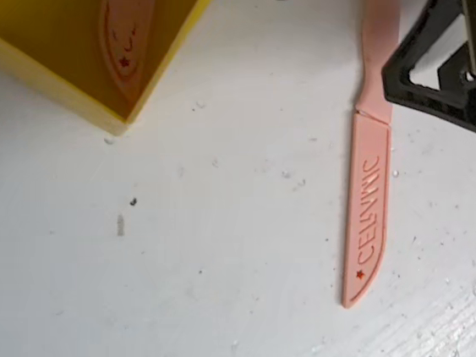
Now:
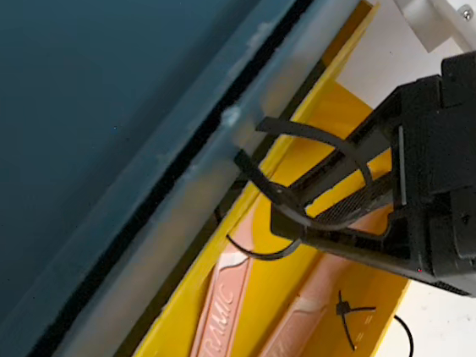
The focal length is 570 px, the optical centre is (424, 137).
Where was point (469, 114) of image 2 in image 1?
moved
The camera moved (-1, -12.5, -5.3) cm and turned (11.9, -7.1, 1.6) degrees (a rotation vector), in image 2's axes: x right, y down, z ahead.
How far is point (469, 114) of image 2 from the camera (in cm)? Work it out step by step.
In image 1: it moved, so can't triangulate
Estimated depth ≈ 17.5 cm
